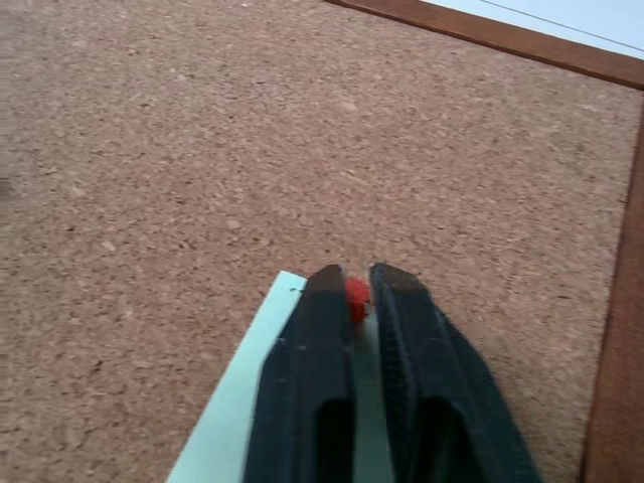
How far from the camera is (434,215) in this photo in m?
0.12

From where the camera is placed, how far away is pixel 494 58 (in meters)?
0.16

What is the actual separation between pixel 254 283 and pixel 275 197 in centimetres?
3.0

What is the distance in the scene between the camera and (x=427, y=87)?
15.3cm

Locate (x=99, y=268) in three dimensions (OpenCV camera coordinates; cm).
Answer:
(-6.1, 0.7, 11.1)

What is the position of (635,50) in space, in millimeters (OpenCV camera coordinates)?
(149, -89, 181)

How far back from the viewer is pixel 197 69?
0.16 metres

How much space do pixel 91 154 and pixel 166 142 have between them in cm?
2.6

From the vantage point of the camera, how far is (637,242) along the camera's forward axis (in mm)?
114

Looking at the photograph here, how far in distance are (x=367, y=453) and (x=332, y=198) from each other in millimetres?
71

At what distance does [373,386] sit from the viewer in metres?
0.09

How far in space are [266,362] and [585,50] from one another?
0.606 ft

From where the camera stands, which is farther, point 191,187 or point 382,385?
point 191,187

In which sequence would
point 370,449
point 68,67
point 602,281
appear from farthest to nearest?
point 68,67
point 602,281
point 370,449

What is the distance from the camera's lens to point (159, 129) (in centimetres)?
14.0

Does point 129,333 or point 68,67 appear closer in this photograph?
point 129,333

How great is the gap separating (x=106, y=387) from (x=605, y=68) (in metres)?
0.21

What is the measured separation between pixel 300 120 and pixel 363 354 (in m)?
0.09

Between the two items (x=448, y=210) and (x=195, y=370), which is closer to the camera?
(x=195, y=370)

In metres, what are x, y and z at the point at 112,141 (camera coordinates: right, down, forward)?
(-0.071, -0.035, 0.137)

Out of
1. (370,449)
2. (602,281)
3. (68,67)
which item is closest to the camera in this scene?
(370,449)

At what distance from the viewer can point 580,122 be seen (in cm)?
14.3

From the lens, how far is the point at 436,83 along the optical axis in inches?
6.09
